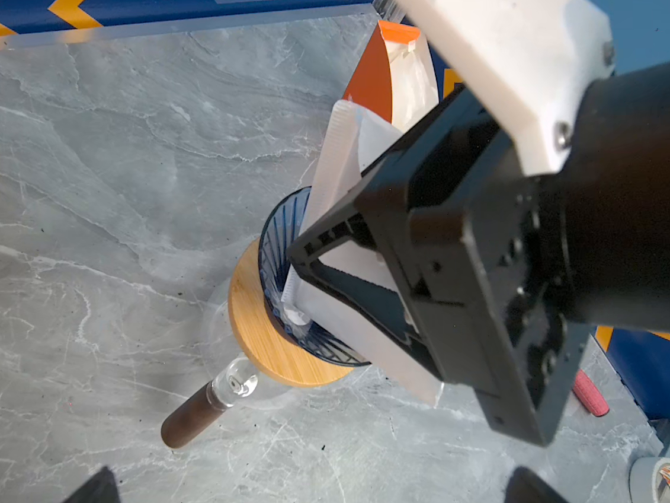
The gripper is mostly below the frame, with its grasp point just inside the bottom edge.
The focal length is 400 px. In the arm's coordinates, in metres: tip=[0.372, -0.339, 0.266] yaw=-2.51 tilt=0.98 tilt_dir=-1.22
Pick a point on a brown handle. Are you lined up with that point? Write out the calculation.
Brown handle: at (201, 408)
Going straight down, the gripper lands at: (183, 483)
Gap right in the image: about -0.005 m (measured in the arm's xy plane; from this camera angle, the point appears right of the landing spot)
Gap up in the image: about 0.039 m
Image right, in the arm's axes = (cos(yaw), sin(yaw)) = (cos(-2.51), sin(-2.51)) = (-0.807, -0.590)
Image up, in the arm's axes = (-sin(yaw), cos(yaw)) = (0.590, -0.807)
Move = gap right * image right + gap up * image up = -0.005 * (-0.807, -0.590) + 0.039 * (0.590, -0.807) = (0.027, -0.029) m
New position = tip + move = (0.372, -0.339) + (0.027, -0.029) = (0.399, -0.368) m
Distance to move = sqrt(0.027^2 + (-0.029)^2) = 0.040 m
Lined up (within 0.02 m)? 0.040 >= 0.02, so no
